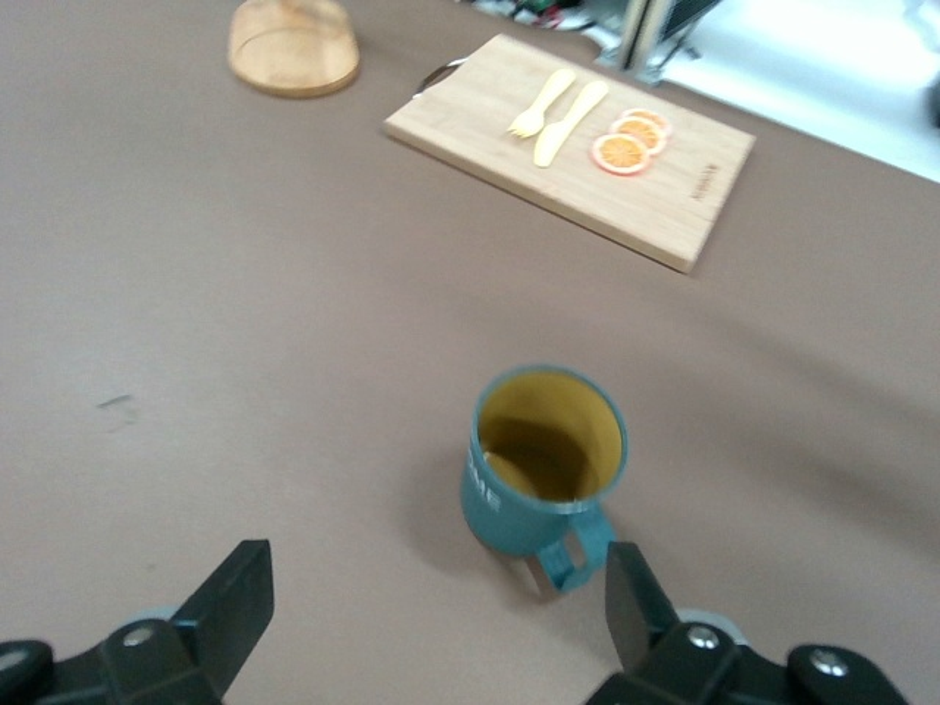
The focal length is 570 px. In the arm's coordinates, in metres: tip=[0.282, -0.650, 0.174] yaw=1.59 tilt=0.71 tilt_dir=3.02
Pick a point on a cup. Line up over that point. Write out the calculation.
Cup: at (547, 456)
Spot straight below the gripper: (420, 660)
Offset right in the picture: about 0.080 m
Offset up in the picture: about 0.122 m
Picture right, in the arm's axes = (cos(yaw), sin(yaw)) = (cos(1.59), sin(1.59)) = (-0.019, 1.000)
Picture up, in the arm's axes = (-sin(yaw), cos(yaw)) = (-1.000, -0.019)
Move = offset right * picture right + offset up * picture up = 0.080 * (-0.019, 1.000) + 0.122 * (-1.000, -0.019) = (-0.124, 0.078) m
New position = tip + move = (0.282, -0.650) + (-0.124, 0.078) = (0.158, -0.572) m
Distance to move = sqrt((-0.124)^2 + 0.078^2) = 0.146 m
Already lined up (within 0.02 m)? 0.146 >= 0.02, so no
